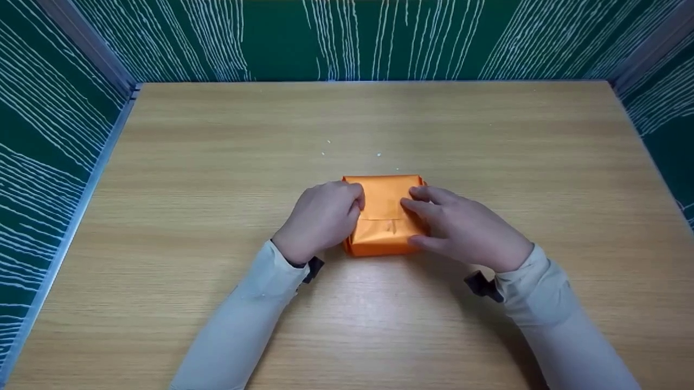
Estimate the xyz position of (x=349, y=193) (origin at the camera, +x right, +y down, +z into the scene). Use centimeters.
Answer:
(2.1, -0.5, 38.5)

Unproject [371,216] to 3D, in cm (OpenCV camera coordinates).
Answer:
(6.0, 3.0, 45.2)

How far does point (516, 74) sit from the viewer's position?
68.6cm

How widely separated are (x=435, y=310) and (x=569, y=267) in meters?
0.240

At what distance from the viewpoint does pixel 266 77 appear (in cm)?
142.7

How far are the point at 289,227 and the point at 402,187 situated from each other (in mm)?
215

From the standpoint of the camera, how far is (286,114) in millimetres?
637

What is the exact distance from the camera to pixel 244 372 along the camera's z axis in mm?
365

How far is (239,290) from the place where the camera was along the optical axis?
1.138 feet

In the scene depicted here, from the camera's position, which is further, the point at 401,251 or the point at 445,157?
the point at 445,157

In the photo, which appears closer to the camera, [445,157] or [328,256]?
[328,256]

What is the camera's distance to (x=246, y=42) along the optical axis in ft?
4.272

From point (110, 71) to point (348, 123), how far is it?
22.95 inches

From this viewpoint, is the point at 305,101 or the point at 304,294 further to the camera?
the point at 305,101

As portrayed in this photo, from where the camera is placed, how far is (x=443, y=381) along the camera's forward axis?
1.332 ft

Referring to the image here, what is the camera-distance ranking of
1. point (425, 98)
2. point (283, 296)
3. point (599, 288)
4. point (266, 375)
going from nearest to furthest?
point (283, 296) → point (266, 375) → point (599, 288) → point (425, 98)

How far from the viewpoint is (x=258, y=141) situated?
613 millimetres

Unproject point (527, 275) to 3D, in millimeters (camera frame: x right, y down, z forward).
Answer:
(216, 87, 319)

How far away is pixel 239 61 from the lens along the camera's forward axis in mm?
678

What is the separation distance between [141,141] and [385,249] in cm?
56.5

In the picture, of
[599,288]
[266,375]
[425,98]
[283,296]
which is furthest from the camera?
[425,98]

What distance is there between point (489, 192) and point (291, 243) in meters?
0.399

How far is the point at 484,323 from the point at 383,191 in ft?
0.836
